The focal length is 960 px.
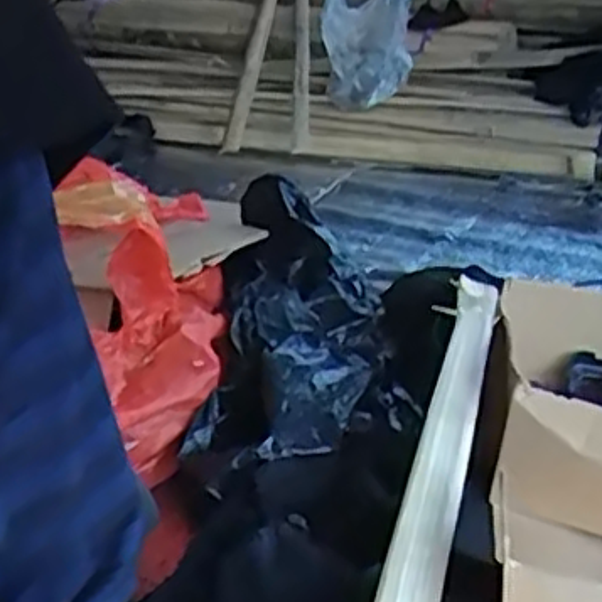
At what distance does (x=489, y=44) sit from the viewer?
144.4cm

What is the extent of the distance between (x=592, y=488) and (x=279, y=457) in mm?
219

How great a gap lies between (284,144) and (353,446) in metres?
0.95

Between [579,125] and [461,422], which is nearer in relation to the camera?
[461,422]

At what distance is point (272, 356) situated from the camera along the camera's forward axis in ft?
2.72

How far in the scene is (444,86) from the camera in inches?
60.01

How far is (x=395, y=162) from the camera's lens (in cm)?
151.6

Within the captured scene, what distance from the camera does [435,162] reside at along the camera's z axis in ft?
4.89

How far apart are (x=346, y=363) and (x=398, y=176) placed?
0.70 m

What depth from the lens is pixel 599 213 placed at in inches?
51.68

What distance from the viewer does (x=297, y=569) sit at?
0.58 m

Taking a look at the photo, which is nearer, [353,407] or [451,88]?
[353,407]

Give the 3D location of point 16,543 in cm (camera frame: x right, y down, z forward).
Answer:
(-8.2, 7.0, 27.5)

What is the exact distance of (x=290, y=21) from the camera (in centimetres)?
168.6

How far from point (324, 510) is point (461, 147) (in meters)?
0.93

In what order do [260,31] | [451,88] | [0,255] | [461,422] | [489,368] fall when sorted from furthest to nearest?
[260,31] > [451,88] > [489,368] > [461,422] > [0,255]

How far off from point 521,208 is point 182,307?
708 mm

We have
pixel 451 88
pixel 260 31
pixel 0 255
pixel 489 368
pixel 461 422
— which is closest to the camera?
pixel 0 255

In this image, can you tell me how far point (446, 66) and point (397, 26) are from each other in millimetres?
99

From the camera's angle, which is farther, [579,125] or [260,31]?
[260,31]

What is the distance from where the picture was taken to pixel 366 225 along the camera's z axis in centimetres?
136.8

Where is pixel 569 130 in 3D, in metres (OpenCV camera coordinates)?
(0.386, -0.245, 1.395)

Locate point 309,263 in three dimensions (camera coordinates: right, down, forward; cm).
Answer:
(0.8, -3.6, 93.4)
